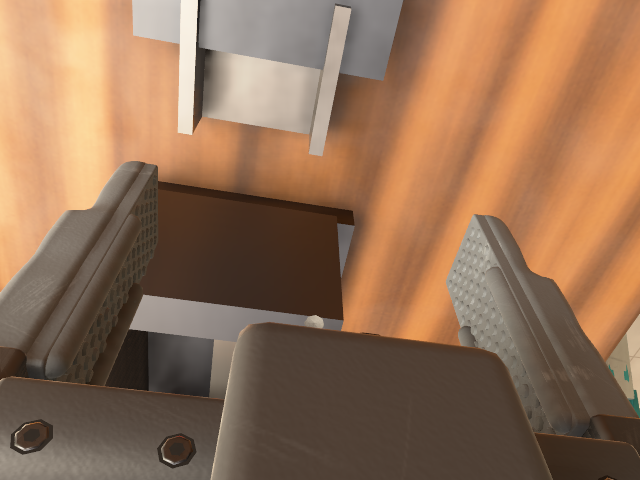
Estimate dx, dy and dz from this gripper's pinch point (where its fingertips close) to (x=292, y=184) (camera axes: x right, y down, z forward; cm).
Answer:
(-1.2, -2.4, 9.9)

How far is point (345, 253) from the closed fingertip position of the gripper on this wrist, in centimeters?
10.7

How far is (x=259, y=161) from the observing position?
9.84 inches

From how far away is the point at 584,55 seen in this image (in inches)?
8.76

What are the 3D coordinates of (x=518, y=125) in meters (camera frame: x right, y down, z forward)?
(0.095, -0.055, 0.240)

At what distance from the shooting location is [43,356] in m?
0.09

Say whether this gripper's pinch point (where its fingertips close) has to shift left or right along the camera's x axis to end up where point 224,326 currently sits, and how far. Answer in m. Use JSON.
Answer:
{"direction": "left", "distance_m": 0.034}

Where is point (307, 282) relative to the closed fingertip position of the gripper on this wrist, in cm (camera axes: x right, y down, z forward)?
(-0.3, 2.1, 4.5)

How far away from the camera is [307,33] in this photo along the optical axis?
0.20m

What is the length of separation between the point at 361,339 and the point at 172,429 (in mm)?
30

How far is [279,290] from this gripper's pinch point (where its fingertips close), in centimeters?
4.6

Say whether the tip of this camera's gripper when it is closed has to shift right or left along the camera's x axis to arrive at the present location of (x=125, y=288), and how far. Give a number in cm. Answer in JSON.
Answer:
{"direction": "left", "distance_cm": 4.7}

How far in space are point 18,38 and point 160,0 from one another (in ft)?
0.25

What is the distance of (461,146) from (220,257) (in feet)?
0.42

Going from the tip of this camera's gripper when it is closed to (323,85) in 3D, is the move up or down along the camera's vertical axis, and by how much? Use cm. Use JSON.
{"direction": "up", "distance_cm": 5.8}

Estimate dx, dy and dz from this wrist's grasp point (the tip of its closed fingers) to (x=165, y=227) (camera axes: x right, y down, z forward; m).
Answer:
(-0.064, -0.001, 0.058)

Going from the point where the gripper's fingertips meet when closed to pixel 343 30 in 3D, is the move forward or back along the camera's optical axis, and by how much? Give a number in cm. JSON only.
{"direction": "forward", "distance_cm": 3.2}

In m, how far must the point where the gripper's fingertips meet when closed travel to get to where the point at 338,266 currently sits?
0.06

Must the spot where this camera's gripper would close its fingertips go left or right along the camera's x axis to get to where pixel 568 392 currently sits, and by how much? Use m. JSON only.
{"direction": "right", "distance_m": 0.051}

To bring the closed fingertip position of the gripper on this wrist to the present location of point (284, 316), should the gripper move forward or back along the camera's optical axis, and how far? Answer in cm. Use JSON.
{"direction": "forward", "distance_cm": 2.9}
